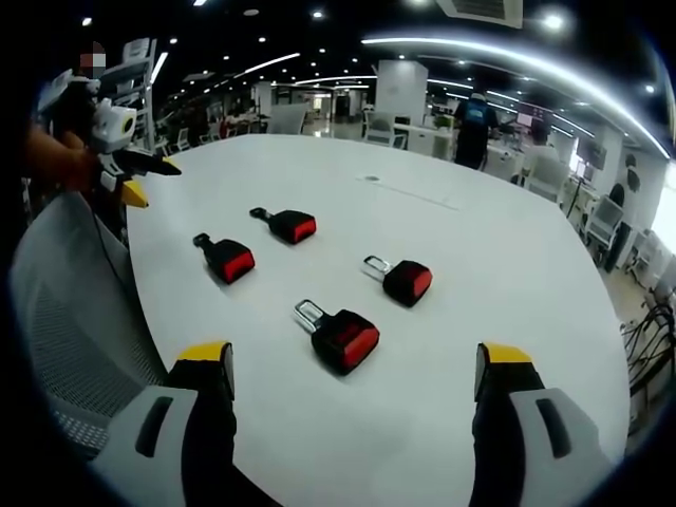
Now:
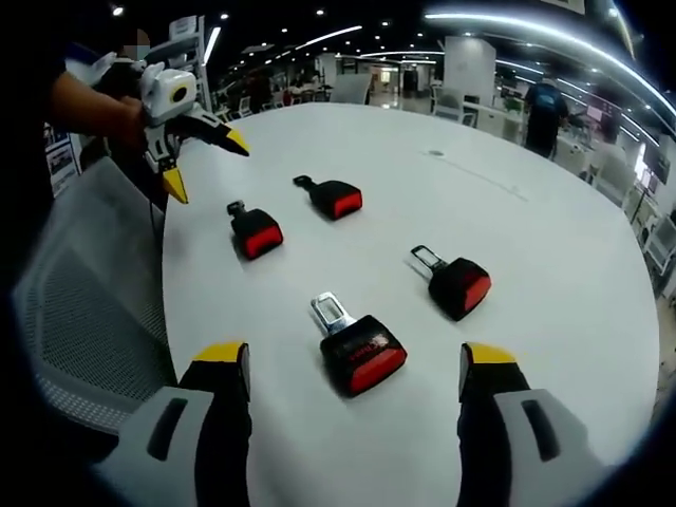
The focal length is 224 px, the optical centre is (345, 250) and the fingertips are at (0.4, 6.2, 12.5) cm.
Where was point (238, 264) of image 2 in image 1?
[217, 288]
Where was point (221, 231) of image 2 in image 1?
[193, 263]
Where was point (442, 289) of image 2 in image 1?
[393, 286]
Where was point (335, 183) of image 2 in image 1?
[290, 212]
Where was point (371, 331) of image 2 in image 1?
[349, 320]
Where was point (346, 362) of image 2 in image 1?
[336, 346]
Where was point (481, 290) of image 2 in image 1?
[425, 282]
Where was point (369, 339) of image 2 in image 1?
[349, 326]
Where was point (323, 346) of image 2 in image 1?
[314, 340]
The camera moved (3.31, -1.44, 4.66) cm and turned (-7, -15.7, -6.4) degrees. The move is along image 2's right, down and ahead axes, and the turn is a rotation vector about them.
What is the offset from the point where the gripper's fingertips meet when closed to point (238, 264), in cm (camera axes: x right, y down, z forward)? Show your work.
In image 1: (217, 288)
Lens distortion: too large to triangulate
Depth by eye ≈ 23.8 cm
Right of the camera ≈ -12.4 cm
Down from the camera ≈ 1.6 cm
Offset = (right, down, depth) - fingertips = (-12.4, 1.6, 23.8) - (0.4, 6.2, 12.5) = (-12.8, -4.6, 11.3) cm
Between the fingers? no
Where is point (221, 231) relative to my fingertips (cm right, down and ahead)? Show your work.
In image 1: (193, 263)
Lens distortion: too large to triangulate
Depth by eye ≈ 29.0 cm
Right of the camera ≈ -18.1 cm
Down from the camera ≈ -2.8 cm
Offset = (right, down, depth) - fingertips = (-18.1, -2.8, 29.0) - (0.4, 6.2, 12.5) = (-18.5, -9.0, 16.5) cm
Between the fingers? no
